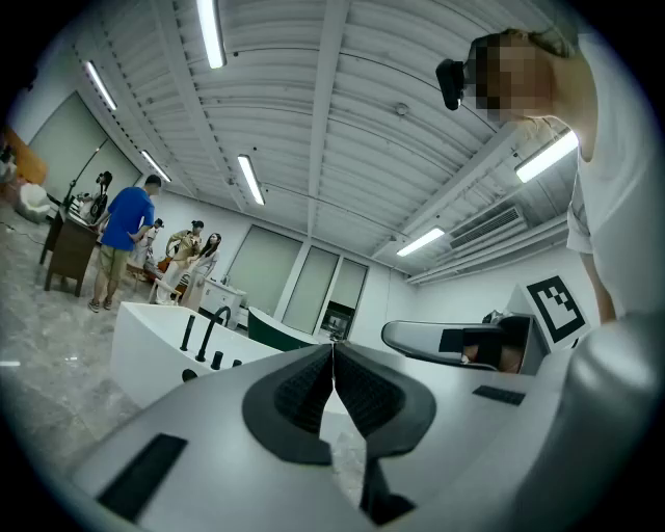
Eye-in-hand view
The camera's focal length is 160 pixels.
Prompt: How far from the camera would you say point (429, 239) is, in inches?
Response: 89 inches

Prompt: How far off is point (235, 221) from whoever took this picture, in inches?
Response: 153 inches

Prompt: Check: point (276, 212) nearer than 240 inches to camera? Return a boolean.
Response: true

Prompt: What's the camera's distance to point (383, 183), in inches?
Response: 79 inches

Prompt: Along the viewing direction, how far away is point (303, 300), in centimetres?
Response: 375 centimetres

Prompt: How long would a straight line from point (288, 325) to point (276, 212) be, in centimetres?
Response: 282 centimetres

